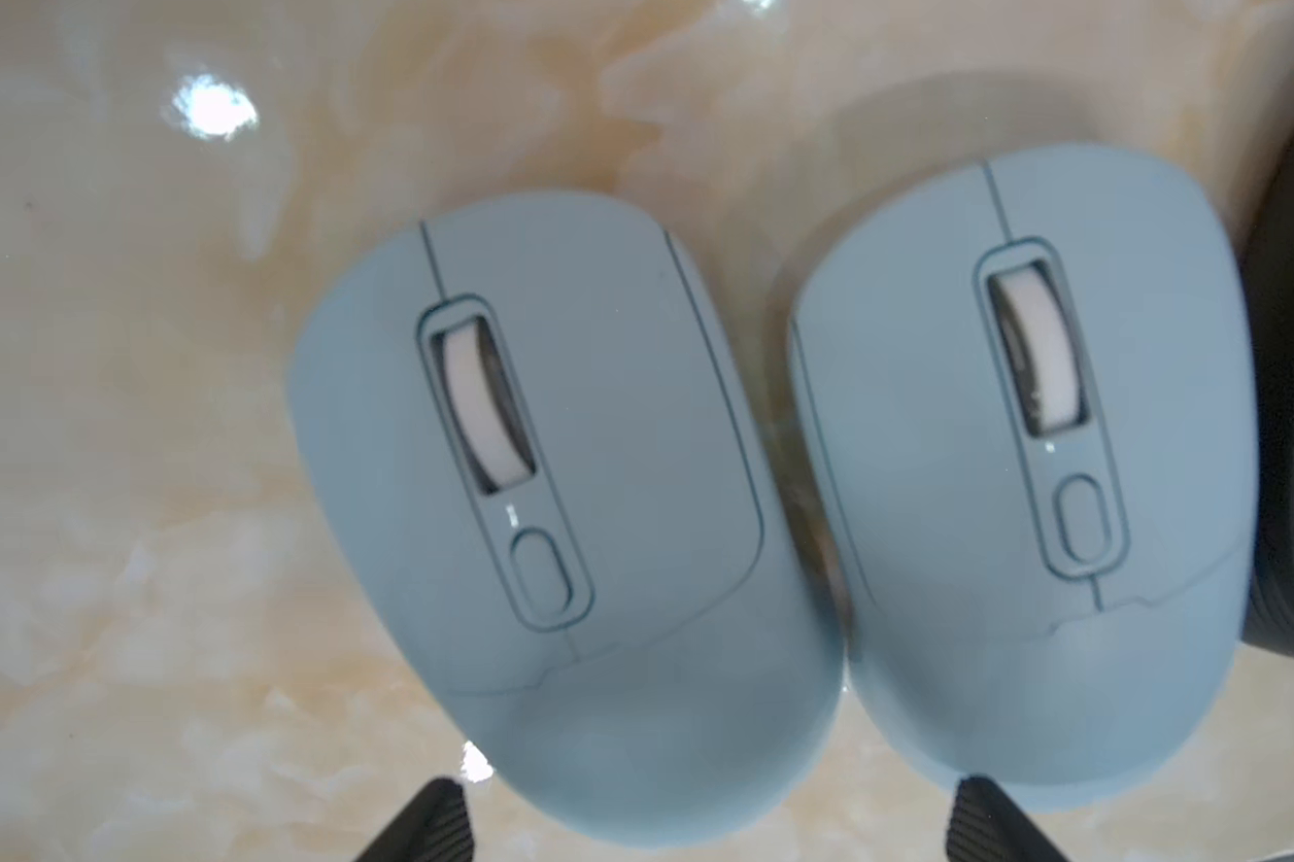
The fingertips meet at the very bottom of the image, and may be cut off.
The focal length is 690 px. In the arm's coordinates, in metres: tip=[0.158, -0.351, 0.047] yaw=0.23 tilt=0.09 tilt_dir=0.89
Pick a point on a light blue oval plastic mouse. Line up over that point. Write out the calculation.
Light blue oval plastic mouse: at (1022, 351)
Going straight down, the gripper lands at: (714, 797)
Gap right in the picture ~ 0.038 m
Gap up in the picture ~ 0.059 m
Picture right, in the arm's axes = (cos(yaw), sin(yaw)) = (cos(0.23), sin(0.23)) = (0.974, 0.228)
Picture up, in the arm's axes = (-sin(yaw), cos(yaw)) = (-0.228, 0.974)
Move = gap right * picture right + gap up * picture up = 0.038 * (0.974, 0.228) + 0.059 * (-0.228, 0.974) = (0.024, 0.066) m
Goal = tip + move = (0.158, -0.351) + (0.024, 0.066) = (0.182, -0.285) m
Length of the move = sqrt(0.024**2 + 0.066**2) = 0.070 m
Lined up before moving (within 0.02 m)? 0.070 >= 0.02, so no
